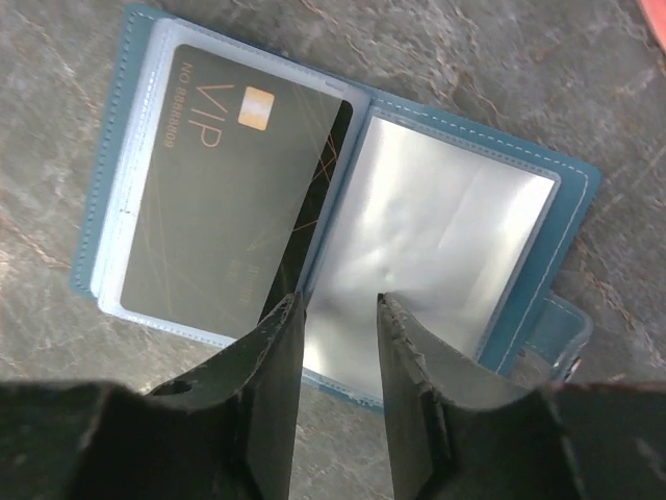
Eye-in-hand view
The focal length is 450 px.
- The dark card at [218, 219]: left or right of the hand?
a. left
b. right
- a.
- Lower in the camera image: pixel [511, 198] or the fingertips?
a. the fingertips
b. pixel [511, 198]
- a.
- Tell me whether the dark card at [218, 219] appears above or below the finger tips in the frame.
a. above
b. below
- a.
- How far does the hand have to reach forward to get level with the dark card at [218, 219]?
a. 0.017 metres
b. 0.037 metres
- a.
